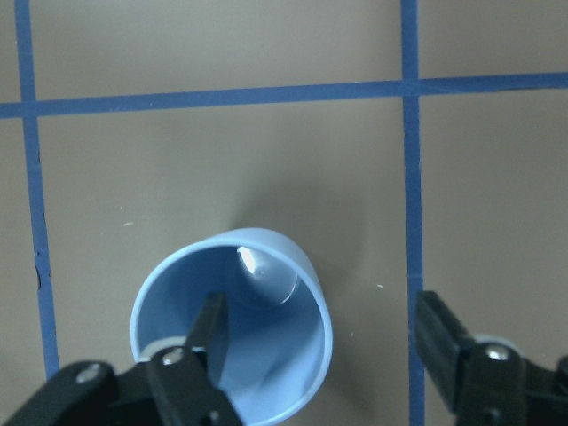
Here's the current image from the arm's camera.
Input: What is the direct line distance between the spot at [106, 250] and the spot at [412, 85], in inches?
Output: 8.3 in.
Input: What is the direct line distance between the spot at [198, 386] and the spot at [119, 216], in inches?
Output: 7.4 in.
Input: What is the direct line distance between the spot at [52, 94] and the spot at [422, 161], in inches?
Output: 9.0 in.
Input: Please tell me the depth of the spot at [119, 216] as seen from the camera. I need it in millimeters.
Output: 257 mm.
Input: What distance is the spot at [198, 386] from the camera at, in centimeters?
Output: 9.5 cm.
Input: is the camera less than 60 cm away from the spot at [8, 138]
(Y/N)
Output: Y.
